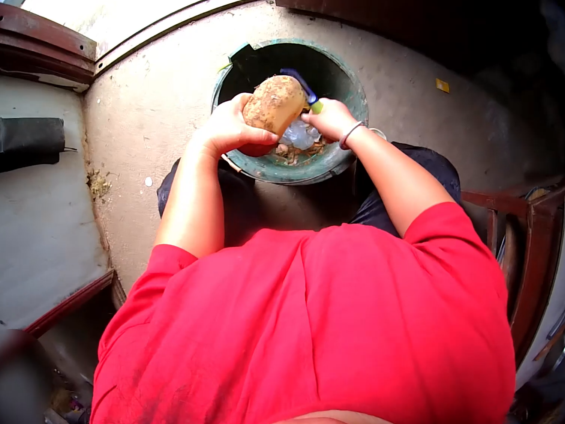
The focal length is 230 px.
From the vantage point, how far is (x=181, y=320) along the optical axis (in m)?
0.17

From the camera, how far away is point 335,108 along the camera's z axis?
367 millimetres

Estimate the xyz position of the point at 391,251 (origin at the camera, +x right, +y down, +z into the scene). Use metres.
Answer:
(0.112, 0.040, 0.217)

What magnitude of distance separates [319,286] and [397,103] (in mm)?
829

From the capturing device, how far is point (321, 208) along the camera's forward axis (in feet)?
2.66

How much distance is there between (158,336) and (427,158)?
452 millimetres

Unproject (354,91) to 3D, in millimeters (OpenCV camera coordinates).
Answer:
(168, -279, 467)

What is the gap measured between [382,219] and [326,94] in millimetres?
462

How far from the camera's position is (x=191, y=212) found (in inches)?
10.72

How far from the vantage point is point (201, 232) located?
0.897ft

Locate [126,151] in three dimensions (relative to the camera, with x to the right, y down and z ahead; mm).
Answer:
(-663, -263, 795)

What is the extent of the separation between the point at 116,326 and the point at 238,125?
289 mm

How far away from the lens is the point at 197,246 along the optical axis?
10.49 inches

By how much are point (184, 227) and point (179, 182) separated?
0.06 m

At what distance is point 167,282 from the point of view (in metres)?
0.21

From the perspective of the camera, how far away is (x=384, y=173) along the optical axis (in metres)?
0.31

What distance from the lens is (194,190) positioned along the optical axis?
278 mm
